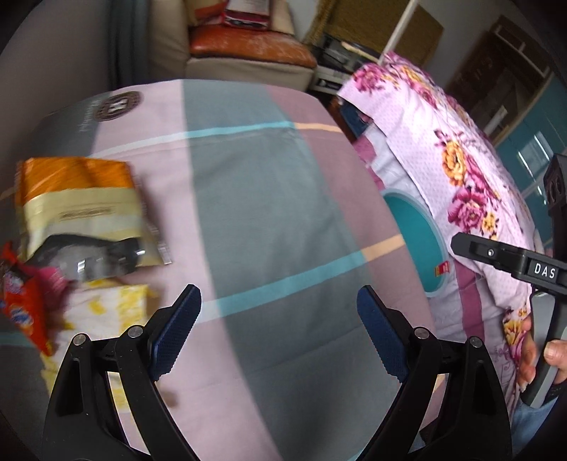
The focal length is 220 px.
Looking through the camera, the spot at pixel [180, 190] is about 20.1 cm away.
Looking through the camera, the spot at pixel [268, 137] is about 27.1 cm away.
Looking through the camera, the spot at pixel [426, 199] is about 48.6 cm away.
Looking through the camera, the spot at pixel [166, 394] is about 11.7 cm away.
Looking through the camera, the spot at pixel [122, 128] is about 21.6 cm away.
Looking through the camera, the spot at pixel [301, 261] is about 20.5 cm away.
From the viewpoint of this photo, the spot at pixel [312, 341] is 17.2 cm away.
